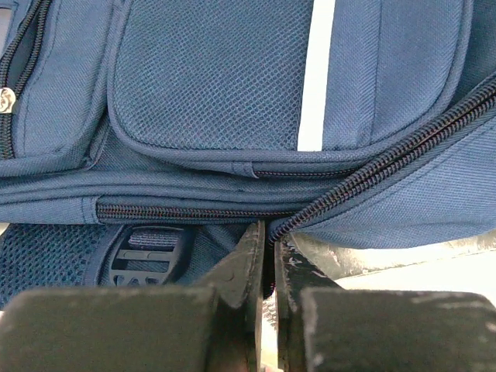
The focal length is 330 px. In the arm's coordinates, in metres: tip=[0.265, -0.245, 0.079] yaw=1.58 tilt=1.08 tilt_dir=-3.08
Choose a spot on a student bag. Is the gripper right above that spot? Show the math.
Student bag: at (217, 86)
Where the gripper would land: (270, 231)
Error right in the picture: about -0.018 m
Error up in the picture: about 0.054 m
Picture right, in the arm's axes = (cos(yaw), sin(yaw)) = (cos(1.58), sin(1.58)) = (-0.009, 1.000)
Picture up, in the arm's axes = (-sin(yaw), cos(yaw)) = (-1.000, -0.009)
Move = error right * picture right + error up * picture up = -0.018 * (-0.009, 1.000) + 0.054 * (-1.000, -0.009) = (-0.054, -0.018) m
New position = tip + move = (0.265, -0.245) + (-0.054, -0.018) = (0.211, -0.263) m
Length of the move = sqrt((-0.054)^2 + (-0.018)^2) = 0.057 m
Lined up (within 0.02 m)? 0.057 >= 0.02, so no
